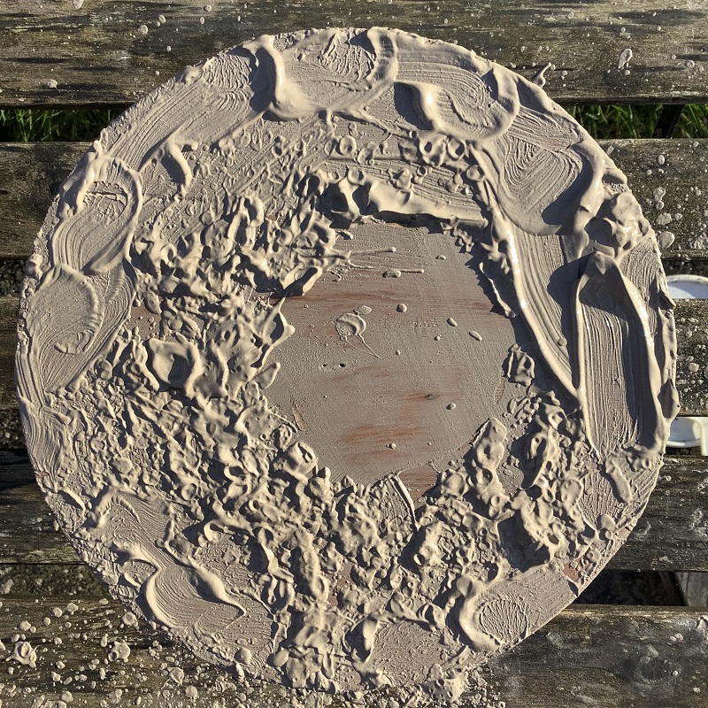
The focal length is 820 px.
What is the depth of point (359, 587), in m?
0.449
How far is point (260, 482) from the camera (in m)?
0.444
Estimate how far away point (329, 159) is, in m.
0.433
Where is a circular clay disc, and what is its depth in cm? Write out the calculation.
Location: (346, 357)
Edge pixels: (107, 129), (580, 586)
Size in pixels = √((580 − 107)² + (586 − 129)²) = 658 px
Real size ≈ 35.5 cm
Depth = focal length × real size / size in pixels = 820 × 35.5 / 658 = 44.2 cm
